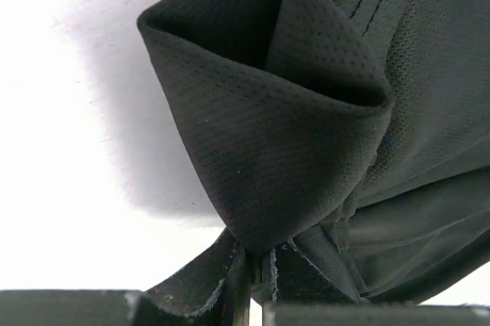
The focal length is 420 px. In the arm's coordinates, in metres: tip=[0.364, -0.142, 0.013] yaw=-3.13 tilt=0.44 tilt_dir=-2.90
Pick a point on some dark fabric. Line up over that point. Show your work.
Dark fabric: pixel (292, 61)
Going straight down, the gripper lands at: (257, 213)
Gap right in the image ≈ 0.002 m
Gap up in the image ≈ 0.072 m
Image right, in the arm's axes = (cos(yaw), sin(yaw)) = (cos(-3.13), sin(-3.13)) = (-1.000, -0.012)
Image up, in the arm's axes = (-sin(yaw), cos(yaw)) = (0.012, -1.000)
Move = gap right · image right + gap up · image up = 0.002 · (-1.000, -0.012) + 0.072 · (0.012, -1.000) = (-0.001, -0.072) m
Goal = tip + move = (0.364, -0.142) + (-0.001, -0.072) = (0.363, -0.214) m
Length of the move = √((-0.001)² + (-0.072)²) = 0.072 m
Lined up to begin with (within 0.02 m)? 0.072 ≥ 0.02, so no
